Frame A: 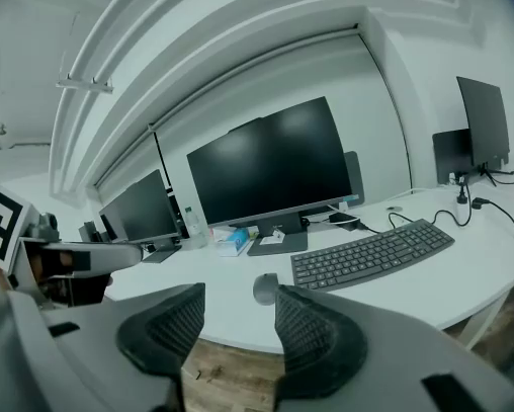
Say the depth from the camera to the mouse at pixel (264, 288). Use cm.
From the lens, the mouse at pixel (264, 288) is about 30.1 centimetres away.
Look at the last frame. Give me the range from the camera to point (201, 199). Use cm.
The camera is separated from point (201, 199) by 58.3 centimetres.
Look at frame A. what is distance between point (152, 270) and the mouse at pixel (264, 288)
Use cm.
Straight-line distance, point (152, 270) to the mouse at pixel (264, 288): 59.0 centimetres.
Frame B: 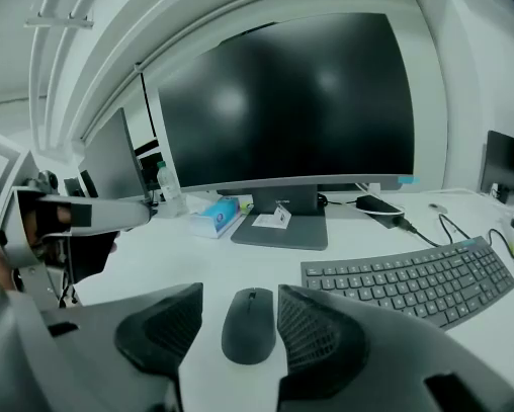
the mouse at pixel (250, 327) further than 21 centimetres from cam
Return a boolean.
False
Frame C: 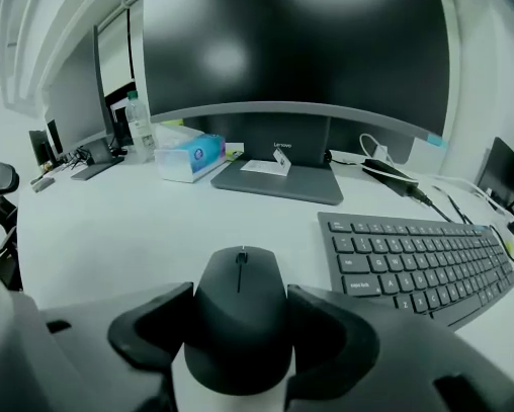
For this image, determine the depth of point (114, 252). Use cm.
From the lens, point (114, 252) is about 12.9 centimetres away.
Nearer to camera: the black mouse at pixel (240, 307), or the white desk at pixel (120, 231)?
Between the black mouse at pixel (240, 307) and the white desk at pixel (120, 231), the one more in the foreground is the black mouse.
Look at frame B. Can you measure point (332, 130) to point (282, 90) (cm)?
The 3D distance between point (332, 130) and point (282, 90) comes to 10.9 centimetres.
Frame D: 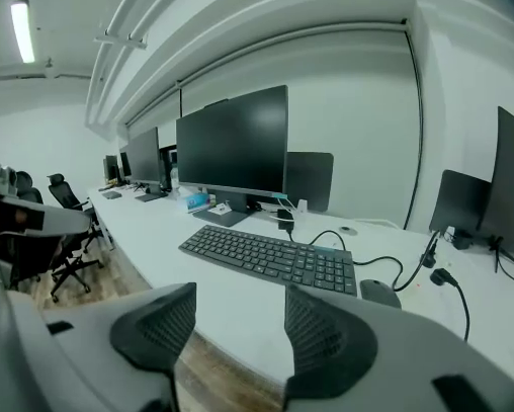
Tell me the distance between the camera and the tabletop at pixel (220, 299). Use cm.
The tabletop at pixel (220, 299) appears at a camera distance of 23.7 centimetres.
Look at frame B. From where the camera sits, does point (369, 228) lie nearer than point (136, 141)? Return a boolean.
True
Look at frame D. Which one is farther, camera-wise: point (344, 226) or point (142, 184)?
Of point (344, 226) and point (142, 184), the one sitting further away is point (142, 184).
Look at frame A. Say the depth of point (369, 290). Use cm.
Point (369, 290) lies at roughly 23.7 centimetres from the camera.
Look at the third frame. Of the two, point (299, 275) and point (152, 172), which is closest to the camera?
Point (299, 275) and point (152, 172) differ in depth, and the closer of them is point (299, 275).
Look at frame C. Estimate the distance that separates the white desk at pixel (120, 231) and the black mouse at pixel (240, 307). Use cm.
The distance of the white desk at pixel (120, 231) from the black mouse at pixel (240, 307) is about 19.7 centimetres.
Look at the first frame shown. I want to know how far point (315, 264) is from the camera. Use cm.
The picture puts point (315, 264) at a depth of 34.2 centimetres.
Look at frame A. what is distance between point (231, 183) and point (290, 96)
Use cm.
The real-world distance between point (231, 183) and point (290, 96) is approximately 70.5 centimetres.
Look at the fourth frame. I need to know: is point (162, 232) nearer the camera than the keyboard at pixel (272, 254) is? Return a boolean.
False
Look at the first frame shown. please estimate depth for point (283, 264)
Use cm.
Point (283, 264) is at a depth of 41.4 centimetres.
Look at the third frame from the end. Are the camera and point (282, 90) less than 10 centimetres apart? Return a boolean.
False
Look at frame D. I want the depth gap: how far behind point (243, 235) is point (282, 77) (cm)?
Seen from the camera, point (282, 77) lies further off than point (243, 235) by about 34.4 centimetres.
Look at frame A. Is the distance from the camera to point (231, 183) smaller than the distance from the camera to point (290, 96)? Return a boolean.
True
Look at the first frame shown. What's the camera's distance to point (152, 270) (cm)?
The depth of point (152, 270) is 58.1 centimetres.
